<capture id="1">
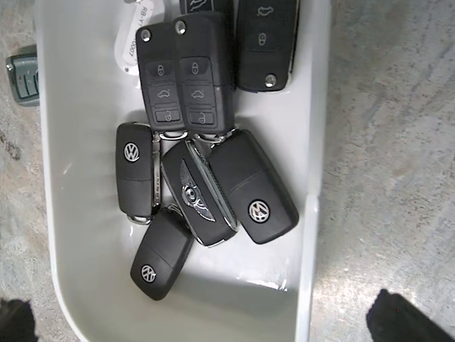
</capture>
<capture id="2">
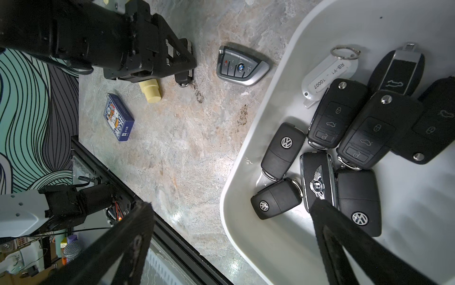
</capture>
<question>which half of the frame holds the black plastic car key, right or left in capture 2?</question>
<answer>Right.</answer>
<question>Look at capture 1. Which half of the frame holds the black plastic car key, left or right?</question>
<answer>Left.</answer>
